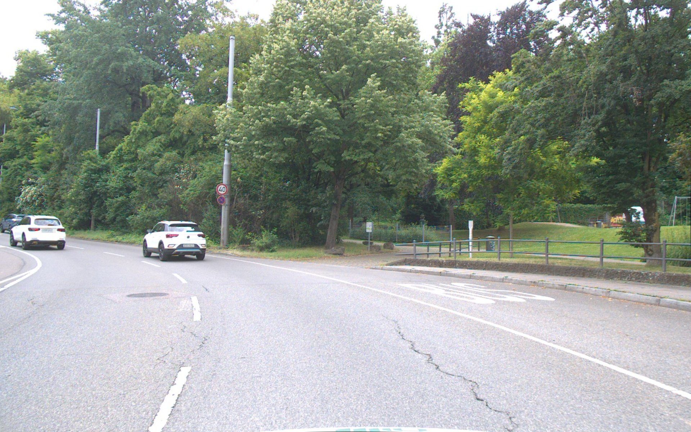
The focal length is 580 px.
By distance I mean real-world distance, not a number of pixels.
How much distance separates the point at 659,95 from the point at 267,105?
16.8 metres

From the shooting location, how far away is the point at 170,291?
1310cm

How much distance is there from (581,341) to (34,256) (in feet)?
81.3

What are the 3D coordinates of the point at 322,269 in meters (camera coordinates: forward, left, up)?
(19.48, 0.97, -1.83)

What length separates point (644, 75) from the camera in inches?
689

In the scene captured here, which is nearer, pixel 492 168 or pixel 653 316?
pixel 653 316

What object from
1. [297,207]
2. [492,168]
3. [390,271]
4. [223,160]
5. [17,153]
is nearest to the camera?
[390,271]

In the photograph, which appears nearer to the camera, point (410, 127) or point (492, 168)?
point (492, 168)

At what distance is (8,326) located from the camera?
862 centimetres

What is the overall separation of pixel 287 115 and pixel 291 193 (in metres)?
8.36

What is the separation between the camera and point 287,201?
3365cm

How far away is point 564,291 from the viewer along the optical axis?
13.1m

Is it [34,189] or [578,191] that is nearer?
[578,191]

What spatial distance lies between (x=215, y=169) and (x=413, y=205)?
3174 centimetres

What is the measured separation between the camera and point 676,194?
210 feet

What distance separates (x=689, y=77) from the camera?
13.8 meters

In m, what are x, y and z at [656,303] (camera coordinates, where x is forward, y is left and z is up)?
(10.84, -5.70, -1.61)

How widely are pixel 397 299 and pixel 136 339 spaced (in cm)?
536

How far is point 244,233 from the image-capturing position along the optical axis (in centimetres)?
3106

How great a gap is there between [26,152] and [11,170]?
11.6 feet

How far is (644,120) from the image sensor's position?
51.7ft

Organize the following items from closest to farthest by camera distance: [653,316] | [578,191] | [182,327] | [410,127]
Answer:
[182,327] → [653,316] → [578,191] → [410,127]

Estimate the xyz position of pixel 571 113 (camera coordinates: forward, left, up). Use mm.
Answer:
(16699, -6333, 2721)
